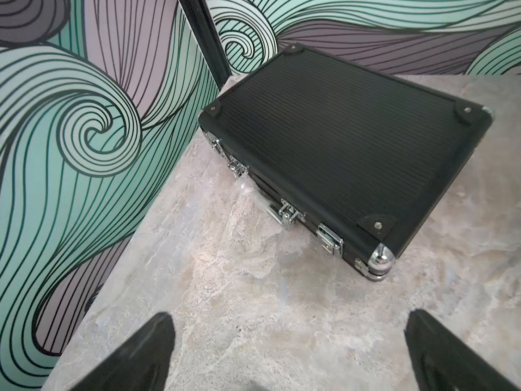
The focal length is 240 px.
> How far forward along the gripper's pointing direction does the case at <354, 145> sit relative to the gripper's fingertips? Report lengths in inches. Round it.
In the gripper's forward direction, the gap from the tips to the case at <354, 145> measures 7 inches.
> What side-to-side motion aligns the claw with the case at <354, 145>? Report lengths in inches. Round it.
Relative to the jaws, the side-to-side position of the case at <354, 145> is 3 inches to the right.
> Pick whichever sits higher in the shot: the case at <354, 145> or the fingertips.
The case at <354, 145> is higher in the shot.
